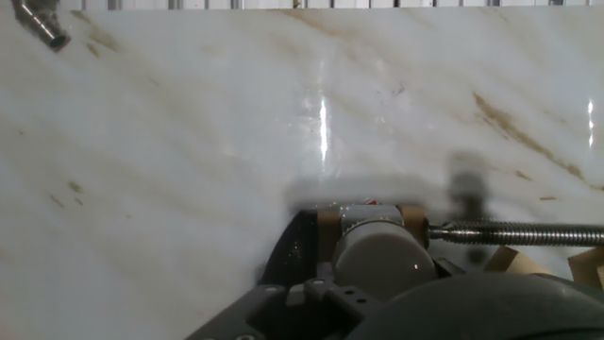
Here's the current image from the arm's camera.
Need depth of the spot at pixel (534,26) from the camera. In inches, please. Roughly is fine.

about 12 inches

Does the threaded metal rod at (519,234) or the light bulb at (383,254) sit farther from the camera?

the threaded metal rod

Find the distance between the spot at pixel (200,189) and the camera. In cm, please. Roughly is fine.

about 31 centimeters

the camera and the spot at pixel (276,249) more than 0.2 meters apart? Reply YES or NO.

YES

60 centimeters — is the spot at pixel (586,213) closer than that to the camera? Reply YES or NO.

YES

